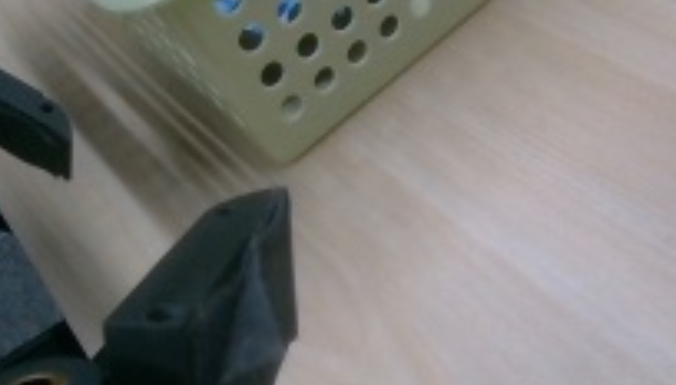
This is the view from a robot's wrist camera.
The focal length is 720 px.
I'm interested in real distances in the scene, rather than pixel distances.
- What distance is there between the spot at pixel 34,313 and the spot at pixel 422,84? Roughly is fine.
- 111 cm
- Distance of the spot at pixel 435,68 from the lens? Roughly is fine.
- 27 cm
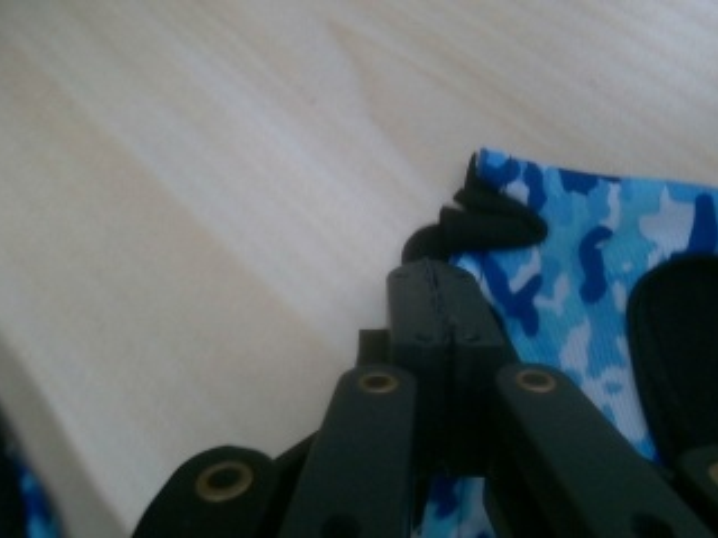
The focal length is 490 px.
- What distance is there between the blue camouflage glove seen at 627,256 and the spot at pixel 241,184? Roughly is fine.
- 10 cm
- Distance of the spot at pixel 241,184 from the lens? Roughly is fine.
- 14 cm
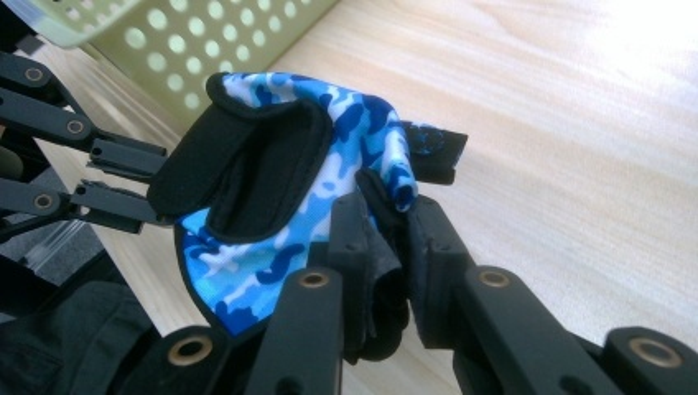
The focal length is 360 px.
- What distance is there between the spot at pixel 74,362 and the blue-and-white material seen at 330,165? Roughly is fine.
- 31 cm
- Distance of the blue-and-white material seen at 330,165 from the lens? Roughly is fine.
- 9 cm
